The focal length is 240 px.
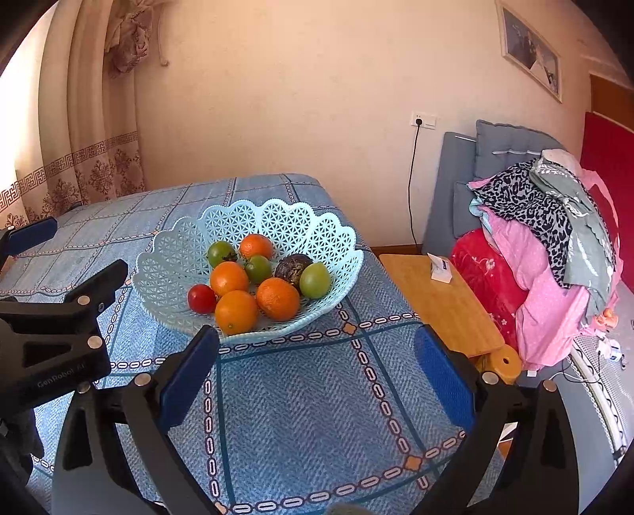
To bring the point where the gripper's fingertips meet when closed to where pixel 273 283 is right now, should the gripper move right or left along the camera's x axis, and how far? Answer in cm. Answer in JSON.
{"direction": "left", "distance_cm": 3.5}

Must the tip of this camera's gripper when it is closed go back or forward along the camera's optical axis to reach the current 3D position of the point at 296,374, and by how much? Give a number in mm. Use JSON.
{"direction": "forward", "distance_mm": 41}

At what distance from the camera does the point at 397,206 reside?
143.8 centimetres

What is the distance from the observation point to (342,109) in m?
1.070

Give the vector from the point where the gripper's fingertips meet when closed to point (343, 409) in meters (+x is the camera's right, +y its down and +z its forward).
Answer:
(0.019, 0.069, 0.018)

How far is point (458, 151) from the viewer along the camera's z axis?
1.176 m

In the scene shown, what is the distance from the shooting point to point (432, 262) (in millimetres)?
1012

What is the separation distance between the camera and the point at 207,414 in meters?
0.135

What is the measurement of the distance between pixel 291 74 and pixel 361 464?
1.317 metres

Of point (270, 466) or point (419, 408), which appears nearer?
point (270, 466)

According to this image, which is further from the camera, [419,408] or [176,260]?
[176,260]

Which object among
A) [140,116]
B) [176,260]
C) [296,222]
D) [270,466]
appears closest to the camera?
[270,466]

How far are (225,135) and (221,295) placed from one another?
111.4 centimetres

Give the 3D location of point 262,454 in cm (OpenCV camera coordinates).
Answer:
(-3.3, 12.3, 11.6)

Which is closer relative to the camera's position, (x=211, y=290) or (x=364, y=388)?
(x=364, y=388)

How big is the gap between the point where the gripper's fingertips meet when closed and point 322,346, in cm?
7.6

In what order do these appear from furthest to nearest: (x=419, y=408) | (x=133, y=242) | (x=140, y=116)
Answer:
(x=140, y=116), (x=133, y=242), (x=419, y=408)

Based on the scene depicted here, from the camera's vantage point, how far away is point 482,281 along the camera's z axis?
1.027 meters

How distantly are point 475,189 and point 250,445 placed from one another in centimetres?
145.7

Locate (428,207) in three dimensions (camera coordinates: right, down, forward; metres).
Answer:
(0.765, -0.348, 1.475)

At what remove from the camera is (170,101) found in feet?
2.832

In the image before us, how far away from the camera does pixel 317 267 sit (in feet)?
0.706

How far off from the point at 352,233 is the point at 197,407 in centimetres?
20.9

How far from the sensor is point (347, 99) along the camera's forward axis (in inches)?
40.91

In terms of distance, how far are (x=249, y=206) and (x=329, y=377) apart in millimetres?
230

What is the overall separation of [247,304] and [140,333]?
0.132 metres

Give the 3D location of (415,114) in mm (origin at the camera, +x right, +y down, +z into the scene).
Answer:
(574, -826, 1117)
